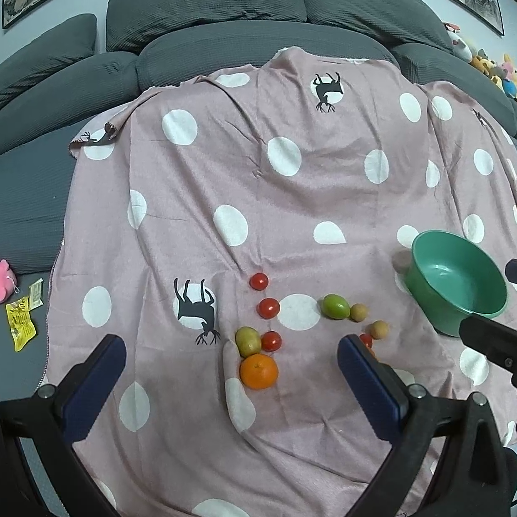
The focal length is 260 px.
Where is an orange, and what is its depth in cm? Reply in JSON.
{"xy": [258, 372], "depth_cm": 27.7}
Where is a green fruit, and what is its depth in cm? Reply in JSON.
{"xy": [334, 306], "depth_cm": 34.5}
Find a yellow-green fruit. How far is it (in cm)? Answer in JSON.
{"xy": [249, 342], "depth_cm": 31.6}
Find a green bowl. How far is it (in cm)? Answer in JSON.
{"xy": [443, 280], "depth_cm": 36.5}
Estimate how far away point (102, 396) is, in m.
0.080
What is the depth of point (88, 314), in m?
0.382
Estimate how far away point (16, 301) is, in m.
0.427
